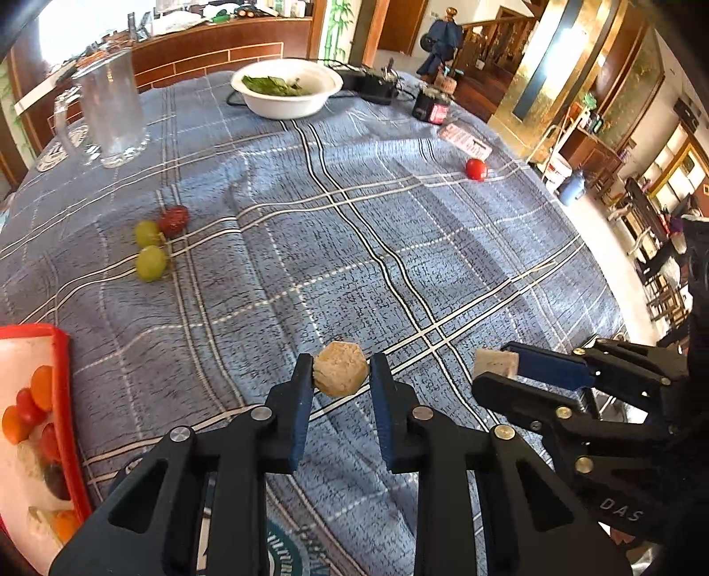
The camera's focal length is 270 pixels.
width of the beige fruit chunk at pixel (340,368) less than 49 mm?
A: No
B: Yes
B
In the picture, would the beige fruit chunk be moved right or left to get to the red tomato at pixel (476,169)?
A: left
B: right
B
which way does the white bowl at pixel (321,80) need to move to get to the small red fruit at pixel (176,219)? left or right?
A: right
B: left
B
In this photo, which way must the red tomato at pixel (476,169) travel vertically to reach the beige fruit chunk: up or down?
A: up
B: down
B
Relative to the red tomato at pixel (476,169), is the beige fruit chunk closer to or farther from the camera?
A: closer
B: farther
A
